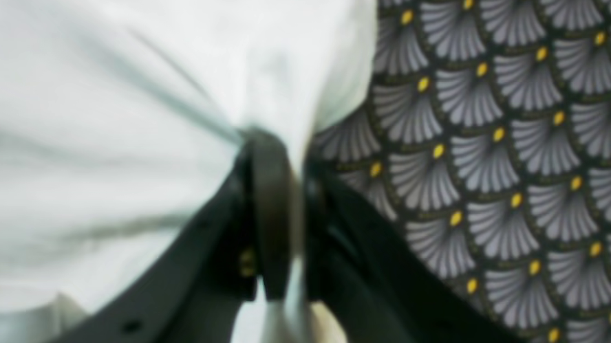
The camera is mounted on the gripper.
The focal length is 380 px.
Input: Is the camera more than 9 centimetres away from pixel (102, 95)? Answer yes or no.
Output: Yes
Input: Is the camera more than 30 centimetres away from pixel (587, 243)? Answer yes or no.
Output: No
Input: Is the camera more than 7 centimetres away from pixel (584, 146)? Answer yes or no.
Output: Yes
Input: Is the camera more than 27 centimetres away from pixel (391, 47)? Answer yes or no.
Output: No
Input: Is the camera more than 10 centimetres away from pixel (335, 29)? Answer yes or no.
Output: Yes
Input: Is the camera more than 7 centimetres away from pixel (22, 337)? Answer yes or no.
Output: Yes
